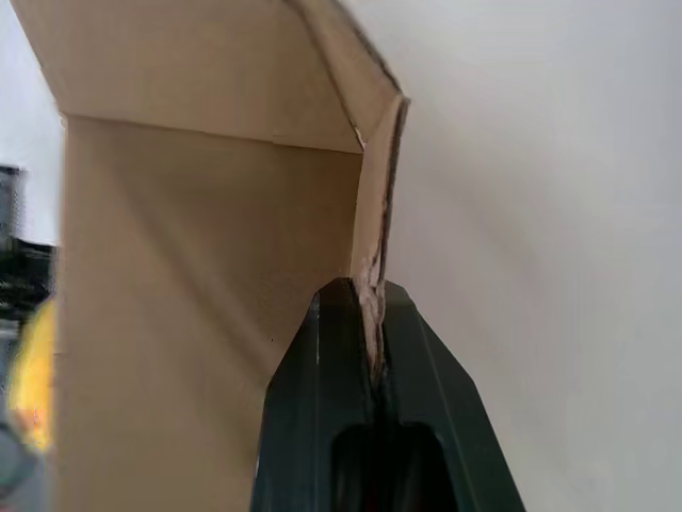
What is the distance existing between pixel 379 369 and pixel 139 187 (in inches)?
3.92

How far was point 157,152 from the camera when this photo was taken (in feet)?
0.416

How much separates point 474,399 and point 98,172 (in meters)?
0.120

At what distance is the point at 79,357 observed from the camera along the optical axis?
0.392ft

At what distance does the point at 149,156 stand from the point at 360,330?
0.094 m

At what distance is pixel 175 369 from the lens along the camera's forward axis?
0.125m

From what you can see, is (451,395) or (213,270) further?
(213,270)

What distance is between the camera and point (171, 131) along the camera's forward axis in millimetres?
126

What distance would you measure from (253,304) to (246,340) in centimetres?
1.1

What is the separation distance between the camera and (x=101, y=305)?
0.402 ft

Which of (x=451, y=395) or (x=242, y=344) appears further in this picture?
(x=242, y=344)

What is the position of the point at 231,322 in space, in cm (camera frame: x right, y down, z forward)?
(-3.1, 2.1, 12.8)

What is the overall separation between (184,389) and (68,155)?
7.8 centimetres

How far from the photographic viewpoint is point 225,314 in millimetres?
128

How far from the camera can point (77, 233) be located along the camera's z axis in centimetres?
12.4

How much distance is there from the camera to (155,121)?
124 mm

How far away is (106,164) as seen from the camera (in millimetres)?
126

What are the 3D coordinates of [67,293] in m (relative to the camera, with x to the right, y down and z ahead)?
(-0.078, 0.012, 0.122)

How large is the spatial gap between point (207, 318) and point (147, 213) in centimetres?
3.7

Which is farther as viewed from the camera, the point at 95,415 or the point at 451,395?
the point at 95,415

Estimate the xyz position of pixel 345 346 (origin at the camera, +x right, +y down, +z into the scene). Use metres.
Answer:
(0.002, 0.014, 0.065)
